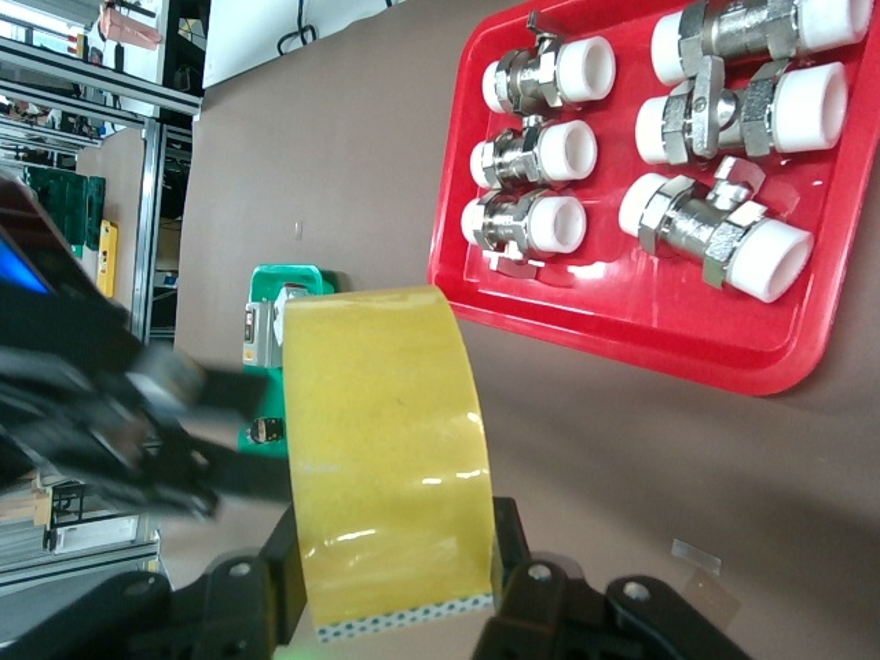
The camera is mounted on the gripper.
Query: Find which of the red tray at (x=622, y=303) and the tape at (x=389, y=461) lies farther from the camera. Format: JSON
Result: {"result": "red tray"}
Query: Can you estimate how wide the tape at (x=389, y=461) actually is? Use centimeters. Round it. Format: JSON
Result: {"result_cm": 6}
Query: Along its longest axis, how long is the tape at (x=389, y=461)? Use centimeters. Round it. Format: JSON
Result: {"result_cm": 11}
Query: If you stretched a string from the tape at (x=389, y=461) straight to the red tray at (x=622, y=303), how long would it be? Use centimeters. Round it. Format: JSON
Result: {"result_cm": 27}
